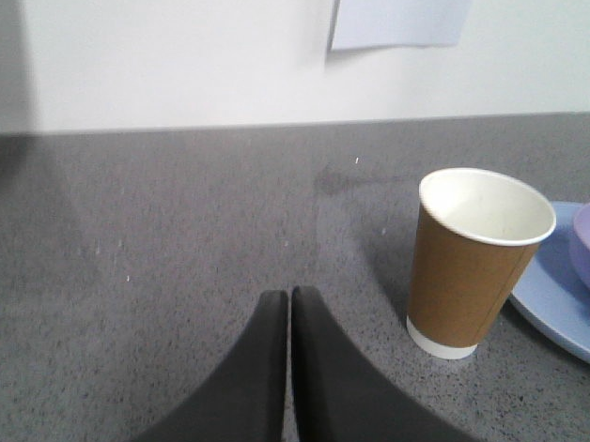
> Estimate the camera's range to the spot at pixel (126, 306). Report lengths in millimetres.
397 mm.
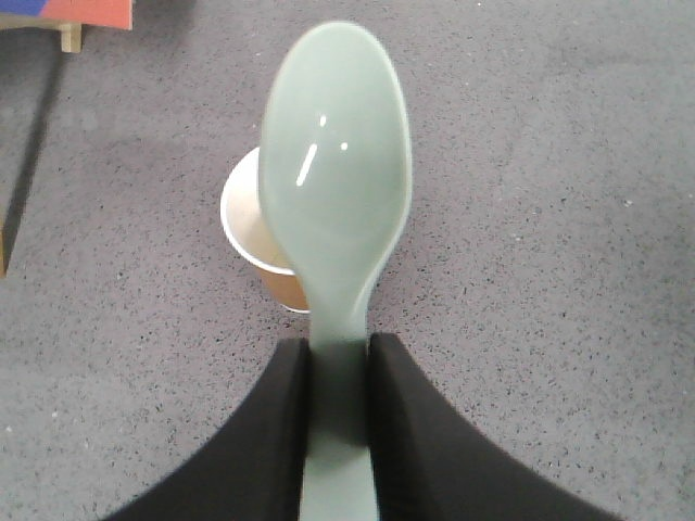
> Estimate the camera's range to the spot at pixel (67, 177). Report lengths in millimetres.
471 mm.
